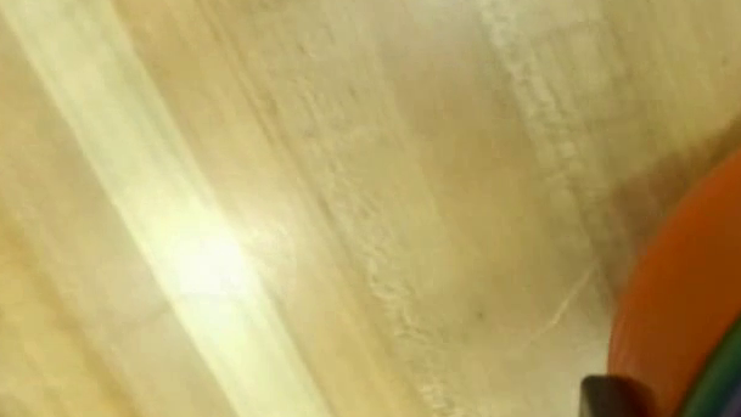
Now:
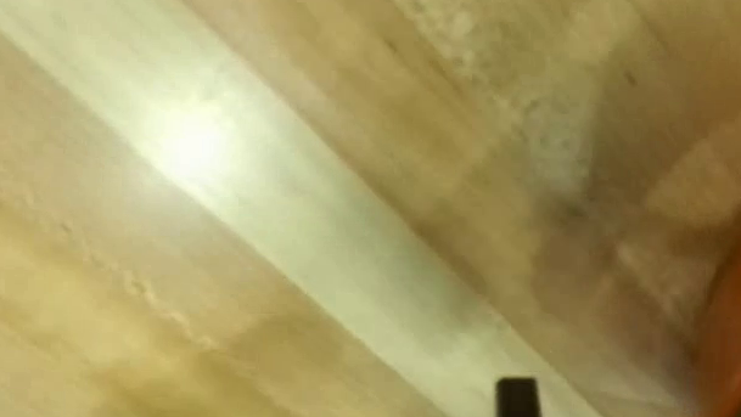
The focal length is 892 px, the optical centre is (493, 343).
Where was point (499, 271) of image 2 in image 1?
out of view
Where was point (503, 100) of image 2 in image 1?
out of view
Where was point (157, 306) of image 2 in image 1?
out of view
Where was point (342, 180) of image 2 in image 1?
out of view
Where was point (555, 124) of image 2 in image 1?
out of view
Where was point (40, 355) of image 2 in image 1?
out of view
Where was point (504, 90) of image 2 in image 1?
out of view
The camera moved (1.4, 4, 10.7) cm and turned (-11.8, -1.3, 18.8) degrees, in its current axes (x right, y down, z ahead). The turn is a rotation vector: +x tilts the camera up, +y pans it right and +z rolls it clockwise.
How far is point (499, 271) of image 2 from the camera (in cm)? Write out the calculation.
Same point in image 1: out of view, so can't triangulate
Depth by eye: about 18.0 cm
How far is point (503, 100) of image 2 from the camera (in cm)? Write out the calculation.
Same point in image 1: out of view, so can't triangulate
Depth by eye: about 15.6 cm
